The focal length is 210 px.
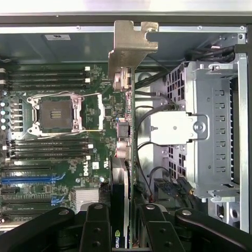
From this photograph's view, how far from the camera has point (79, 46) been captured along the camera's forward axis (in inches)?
11.33

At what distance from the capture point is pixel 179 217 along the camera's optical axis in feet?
0.321

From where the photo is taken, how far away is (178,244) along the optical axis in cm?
7.3

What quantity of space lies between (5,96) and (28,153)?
11.0 centimetres

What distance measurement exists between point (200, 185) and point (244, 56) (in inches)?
6.96

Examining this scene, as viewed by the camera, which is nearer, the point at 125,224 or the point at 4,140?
the point at 125,224

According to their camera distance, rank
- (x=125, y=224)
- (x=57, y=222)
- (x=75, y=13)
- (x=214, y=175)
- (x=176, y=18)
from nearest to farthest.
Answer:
1. (x=57, y=222)
2. (x=125, y=224)
3. (x=176, y=18)
4. (x=214, y=175)
5. (x=75, y=13)

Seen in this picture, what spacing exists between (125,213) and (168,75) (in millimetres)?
310

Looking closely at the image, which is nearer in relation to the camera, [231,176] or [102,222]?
[102,222]

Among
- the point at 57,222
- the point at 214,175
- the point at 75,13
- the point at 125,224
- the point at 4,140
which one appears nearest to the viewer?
the point at 57,222

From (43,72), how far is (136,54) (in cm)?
28.9

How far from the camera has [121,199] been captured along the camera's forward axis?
5.11 inches

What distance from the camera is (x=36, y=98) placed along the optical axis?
36.0 centimetres

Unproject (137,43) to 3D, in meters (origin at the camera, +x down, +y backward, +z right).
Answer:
(-0.046, -0.116, 0.006)

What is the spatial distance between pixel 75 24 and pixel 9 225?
34.7 cm

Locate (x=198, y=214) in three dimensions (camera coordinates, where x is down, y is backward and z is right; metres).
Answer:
(0.042, -0.100, 0.034)

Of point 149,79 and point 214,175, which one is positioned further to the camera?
point 149,79

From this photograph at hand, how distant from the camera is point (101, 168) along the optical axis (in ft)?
1.233

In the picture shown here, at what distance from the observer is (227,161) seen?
0.317 m

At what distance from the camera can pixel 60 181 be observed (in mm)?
367

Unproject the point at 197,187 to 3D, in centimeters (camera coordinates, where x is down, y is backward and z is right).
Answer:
(8.6, -29.5, 10.0)

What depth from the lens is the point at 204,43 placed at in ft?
0.974

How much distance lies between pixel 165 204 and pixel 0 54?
0.346 meters
